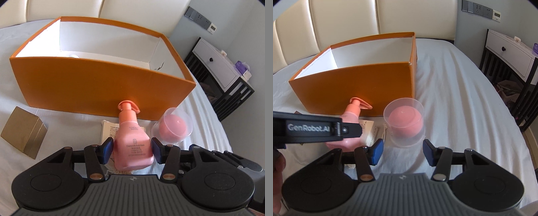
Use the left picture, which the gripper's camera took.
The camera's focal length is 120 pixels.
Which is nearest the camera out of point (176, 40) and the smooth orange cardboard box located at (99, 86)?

The smooth orange cardboard box located at (99, 86), I think.

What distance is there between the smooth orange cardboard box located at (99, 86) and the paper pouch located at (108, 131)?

approx 2.6 inches

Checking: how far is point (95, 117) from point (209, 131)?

Approximately 11.6 inches.

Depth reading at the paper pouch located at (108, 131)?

Its depth is about 7.1 inches.

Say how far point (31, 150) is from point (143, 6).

Estimated: 29.2 inches.

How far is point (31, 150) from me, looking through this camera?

5.0 inches or so.

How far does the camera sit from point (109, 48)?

Its depth is about 12.6 inches.

